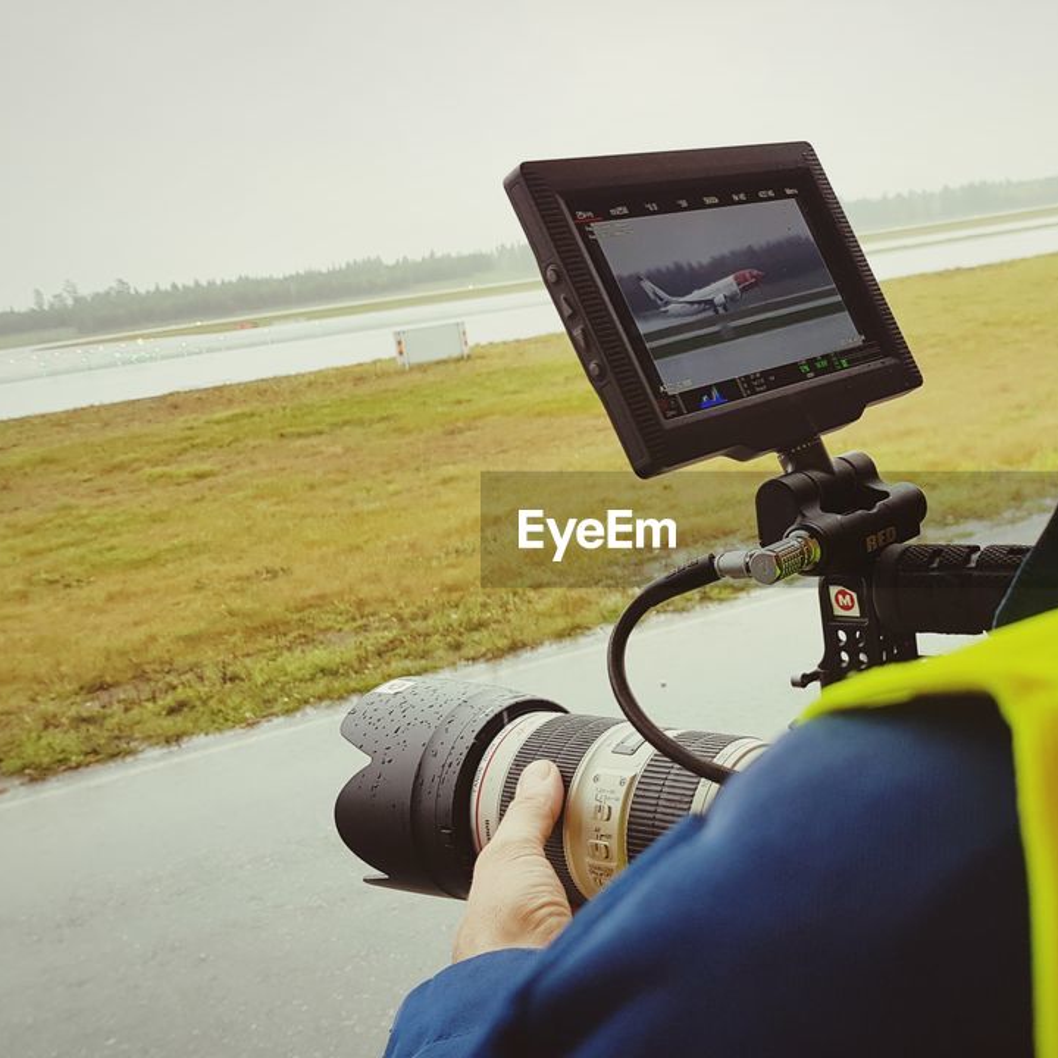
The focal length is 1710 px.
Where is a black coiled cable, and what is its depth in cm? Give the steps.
Location: (619, 663)
Endpoints: (657, 578), (666, 756)
Size in the image = √((666 - 657)² + (756 - 578)²) = 178 px
Physical size ≈ 7.8 cm
Distance = focal length × physical size / size in the image = 1710 × 7.8 / 178 = 74.9 cm
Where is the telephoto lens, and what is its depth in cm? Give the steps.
Location: (481, 770)
Endpoints: (350, 782), (748, 763)
Size in the image = √((748 - 350)² + (782 - 763)²) = 398 px
Physical size ≈ 18.9 cm
Distance = focal length × physical size / size in the image = 1710 × 18.9 / 398 = 81.2 cm
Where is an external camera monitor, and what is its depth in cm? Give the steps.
Location: (713, 299)
Endpoints: (509, 174), (882, 400)
Size in the image = √((882 - 509)² + (400 - 174)²) = 436 px
Physical size ≈ 20.4 cm
Distance = focal length × physical size / size in the image = 1710 × 20.4 / 436 = 80.0 cm
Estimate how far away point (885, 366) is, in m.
0.861
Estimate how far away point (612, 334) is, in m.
0.750
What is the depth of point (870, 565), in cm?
79.5
